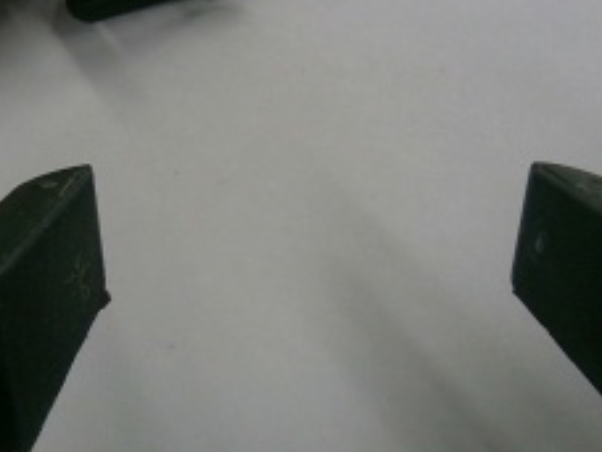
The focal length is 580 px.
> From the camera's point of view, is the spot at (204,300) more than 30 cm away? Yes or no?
no
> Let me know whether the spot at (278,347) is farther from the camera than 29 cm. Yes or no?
no
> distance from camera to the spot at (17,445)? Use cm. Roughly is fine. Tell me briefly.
Roughly 7 cm.
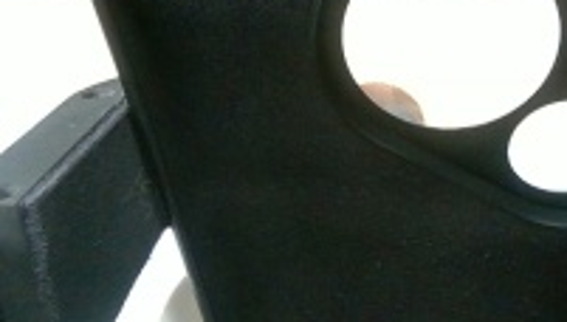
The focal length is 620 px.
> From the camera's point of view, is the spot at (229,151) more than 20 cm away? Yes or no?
no
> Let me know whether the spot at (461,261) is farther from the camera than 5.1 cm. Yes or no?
yes
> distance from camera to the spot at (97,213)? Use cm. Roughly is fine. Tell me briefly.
Roughly 8 cm.
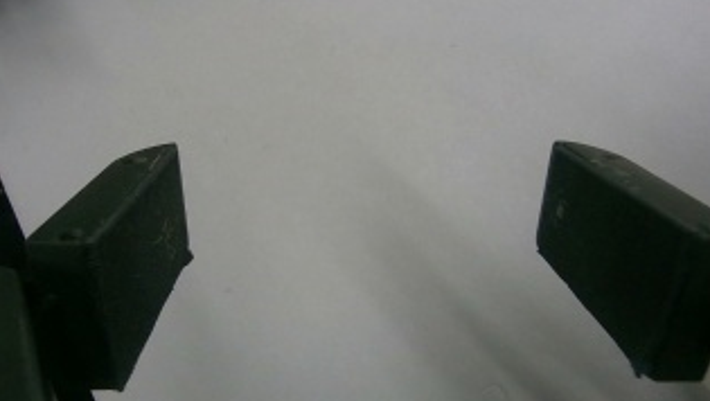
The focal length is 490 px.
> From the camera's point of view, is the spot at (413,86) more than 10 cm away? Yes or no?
yes
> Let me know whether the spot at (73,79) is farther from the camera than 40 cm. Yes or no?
no
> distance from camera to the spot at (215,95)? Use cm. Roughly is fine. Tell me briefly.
Roughly 22 cm.
